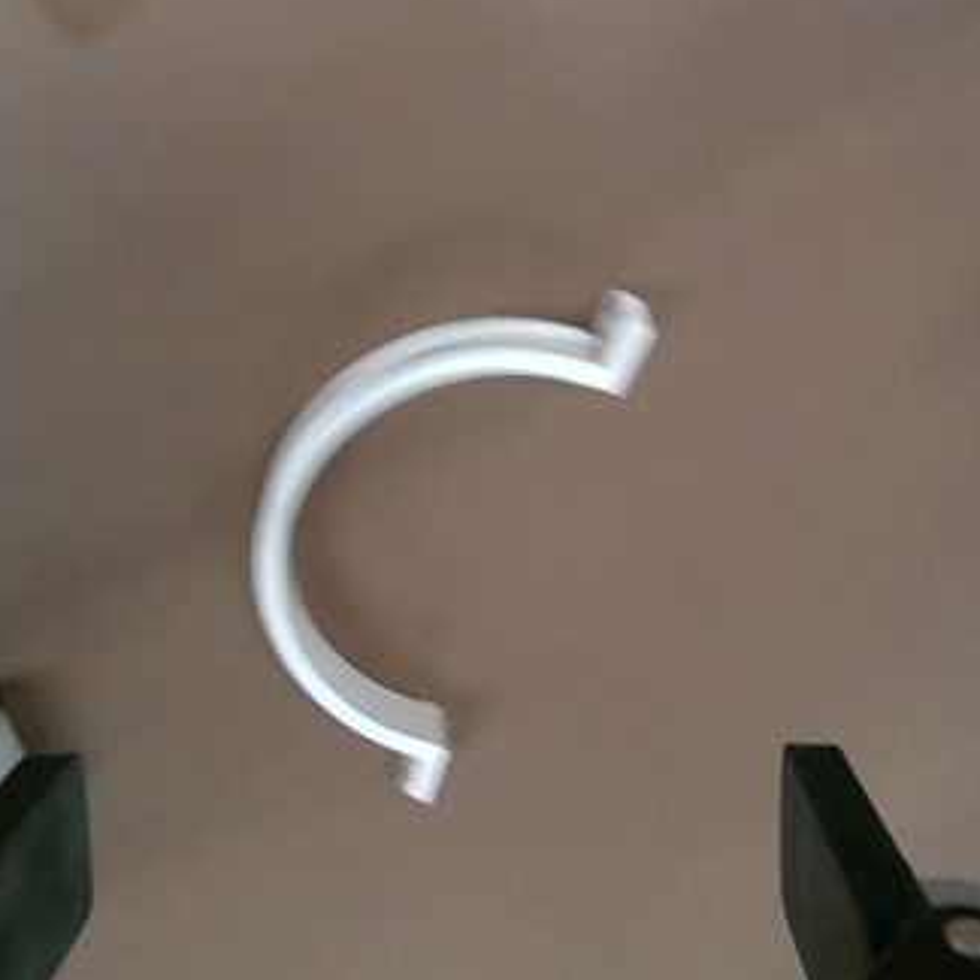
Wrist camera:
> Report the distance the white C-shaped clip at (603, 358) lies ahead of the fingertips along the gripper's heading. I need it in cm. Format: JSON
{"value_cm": 21.5}
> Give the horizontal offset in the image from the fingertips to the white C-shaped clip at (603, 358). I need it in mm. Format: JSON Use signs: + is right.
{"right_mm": 38}
